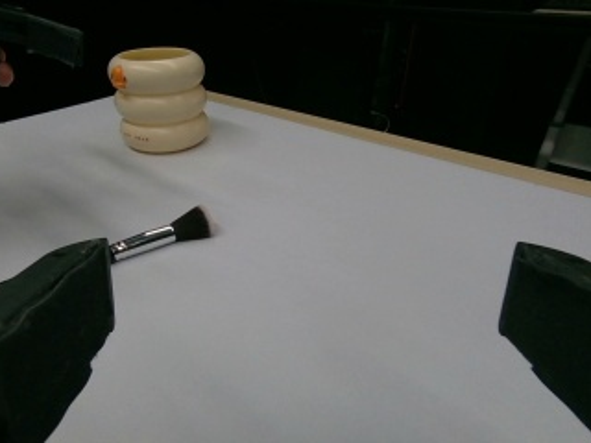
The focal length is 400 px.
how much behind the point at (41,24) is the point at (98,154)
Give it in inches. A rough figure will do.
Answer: about 7 inches
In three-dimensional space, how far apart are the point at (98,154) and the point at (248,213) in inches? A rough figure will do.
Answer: about 9 inches
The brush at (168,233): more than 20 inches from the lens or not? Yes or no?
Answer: no
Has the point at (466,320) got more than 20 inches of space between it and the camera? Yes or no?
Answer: no
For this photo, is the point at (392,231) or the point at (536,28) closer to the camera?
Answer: the point at (392,231)
